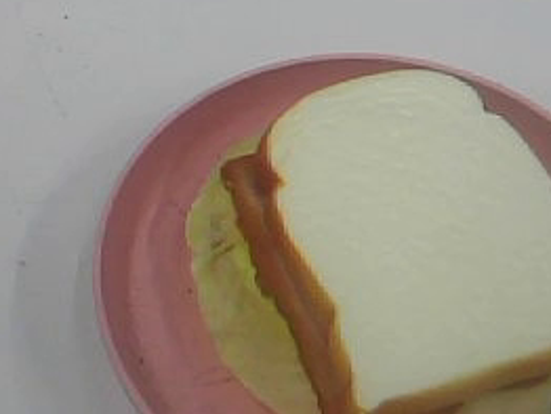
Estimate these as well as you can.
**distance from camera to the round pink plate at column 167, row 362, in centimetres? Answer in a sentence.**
The round pink plate at column 167, row 362 sits 39.0 centimetres from the camera.

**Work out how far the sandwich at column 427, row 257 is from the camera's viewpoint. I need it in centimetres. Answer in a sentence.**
The estimated depth of the sandwich at column 427, row 257 from the camera is 36.7 centimetres.

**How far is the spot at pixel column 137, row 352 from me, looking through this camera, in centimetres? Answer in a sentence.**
The range from the camera to the spot at pixel column 137, row 352 is 38.9 centimetres.

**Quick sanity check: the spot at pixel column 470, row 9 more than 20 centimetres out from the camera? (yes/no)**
Yes

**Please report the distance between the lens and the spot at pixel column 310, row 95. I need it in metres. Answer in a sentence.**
The camera is separated from the spot at pixel column 310, row 95 by 0.411 metres.

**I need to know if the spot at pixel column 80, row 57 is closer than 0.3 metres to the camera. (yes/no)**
No

